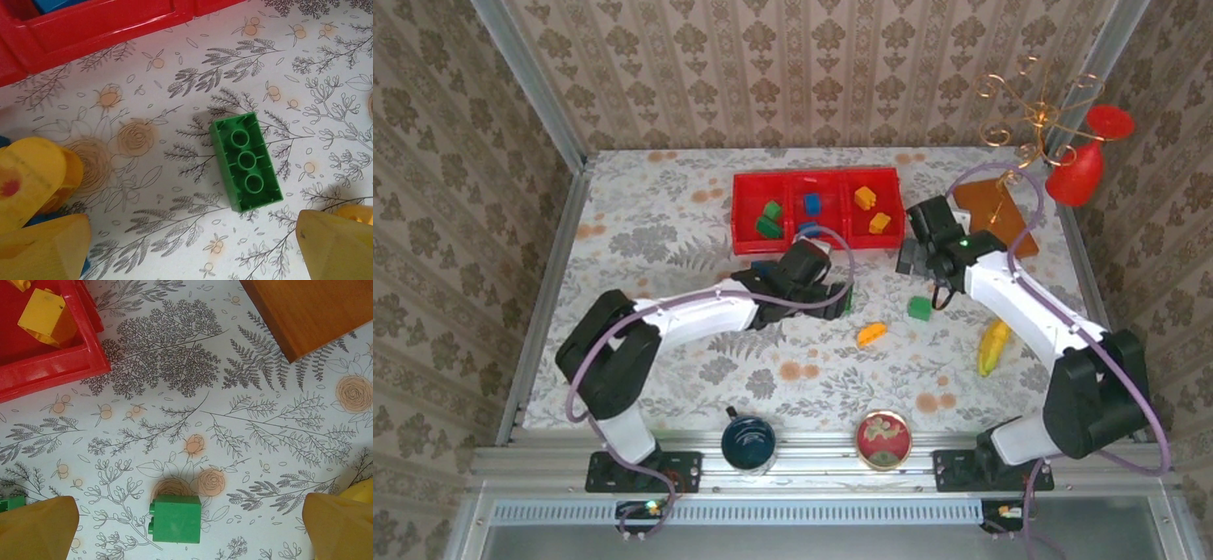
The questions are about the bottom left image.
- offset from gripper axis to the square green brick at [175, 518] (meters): left 0.011, down 0.079
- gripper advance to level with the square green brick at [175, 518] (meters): 0.064
